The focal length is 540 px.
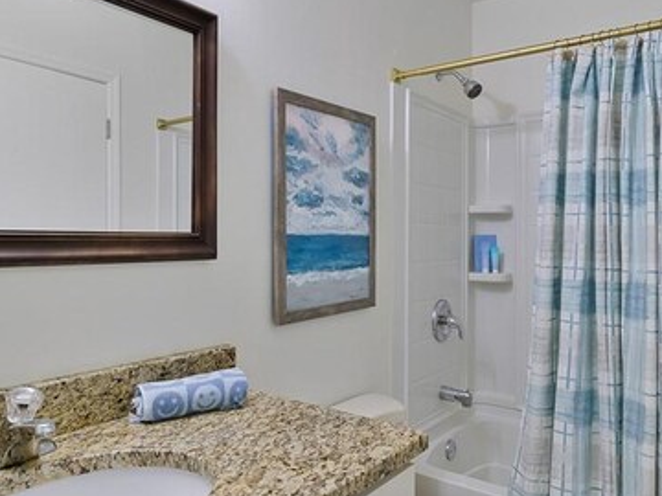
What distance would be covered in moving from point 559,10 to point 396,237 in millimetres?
1407

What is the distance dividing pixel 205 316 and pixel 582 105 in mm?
1258

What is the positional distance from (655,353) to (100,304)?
1389mm

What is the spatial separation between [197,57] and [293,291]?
0.69 meters

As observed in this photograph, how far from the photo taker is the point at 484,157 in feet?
9.02

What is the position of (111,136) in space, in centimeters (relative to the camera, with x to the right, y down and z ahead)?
(-46, -23, 114)

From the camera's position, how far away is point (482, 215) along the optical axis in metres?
2.72

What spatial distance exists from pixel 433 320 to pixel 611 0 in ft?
5.31

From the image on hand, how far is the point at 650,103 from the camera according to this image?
1528 mm

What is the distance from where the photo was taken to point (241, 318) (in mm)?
1453

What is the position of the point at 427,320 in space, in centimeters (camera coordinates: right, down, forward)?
(41, 31, 232)

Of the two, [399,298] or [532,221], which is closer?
[399,298]

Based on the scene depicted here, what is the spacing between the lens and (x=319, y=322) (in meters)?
1.72

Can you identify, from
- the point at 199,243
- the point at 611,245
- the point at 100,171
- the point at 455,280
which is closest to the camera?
the point at 100,171

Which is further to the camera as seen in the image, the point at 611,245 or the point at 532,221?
the point at 532,221

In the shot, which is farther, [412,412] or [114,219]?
[412,412]

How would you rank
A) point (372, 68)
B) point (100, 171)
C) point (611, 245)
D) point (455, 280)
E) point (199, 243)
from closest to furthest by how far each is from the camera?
point (100, 171)
point (199, 243)
point (611, 245)
point (372, 68)
point (455, 280)

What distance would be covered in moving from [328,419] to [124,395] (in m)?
0.42

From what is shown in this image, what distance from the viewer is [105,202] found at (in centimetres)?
112

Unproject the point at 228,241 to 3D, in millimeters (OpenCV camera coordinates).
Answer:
(-268, -16, 1415)

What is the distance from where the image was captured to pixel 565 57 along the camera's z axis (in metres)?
1.72

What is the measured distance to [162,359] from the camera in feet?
3.95

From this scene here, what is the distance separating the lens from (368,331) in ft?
6.42
